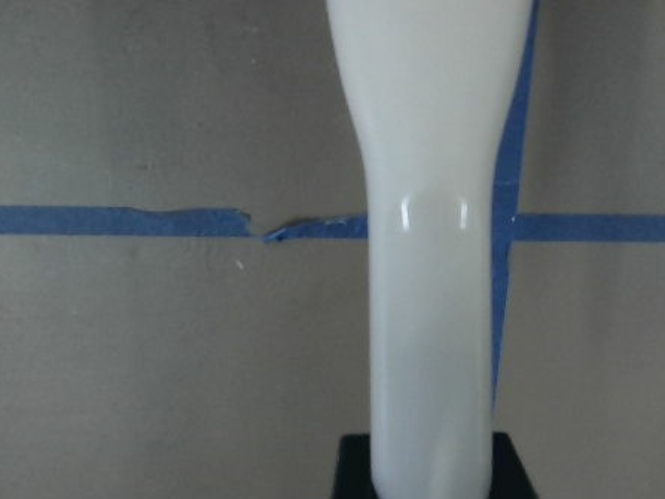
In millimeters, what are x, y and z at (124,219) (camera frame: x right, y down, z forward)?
(-68, -10, 231)

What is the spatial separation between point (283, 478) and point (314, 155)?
131 millimetres

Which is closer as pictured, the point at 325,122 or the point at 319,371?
the point at 325,122

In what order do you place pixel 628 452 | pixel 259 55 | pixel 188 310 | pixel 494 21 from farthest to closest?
pixel 628 452 > pixel 188 310 > pixel 259 55 > pixel 494 21

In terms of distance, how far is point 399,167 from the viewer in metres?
0.119

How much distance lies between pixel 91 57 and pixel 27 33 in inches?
0.75

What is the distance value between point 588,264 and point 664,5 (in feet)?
0.284

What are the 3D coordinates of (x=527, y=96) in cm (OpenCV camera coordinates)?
(6.1, -4.8, 20.9)

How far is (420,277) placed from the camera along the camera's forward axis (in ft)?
0.391

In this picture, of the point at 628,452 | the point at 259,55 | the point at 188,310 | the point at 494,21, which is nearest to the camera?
the point at 494,21

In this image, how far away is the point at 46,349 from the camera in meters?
0.252

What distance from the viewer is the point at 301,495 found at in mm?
277

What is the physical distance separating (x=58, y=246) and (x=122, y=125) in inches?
1.92

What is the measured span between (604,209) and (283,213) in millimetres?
107

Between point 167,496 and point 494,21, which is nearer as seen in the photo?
point 494,21

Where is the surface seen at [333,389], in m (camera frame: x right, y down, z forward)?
(0.001, 0.051, 0.256)

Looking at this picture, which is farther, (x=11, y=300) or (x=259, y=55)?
(x=11, y=300)

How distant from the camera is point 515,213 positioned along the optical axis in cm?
22.5

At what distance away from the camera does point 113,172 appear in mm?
225

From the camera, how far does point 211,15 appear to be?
204mm

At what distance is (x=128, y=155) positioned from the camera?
0.729 feet

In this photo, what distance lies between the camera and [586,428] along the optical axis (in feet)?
0.854
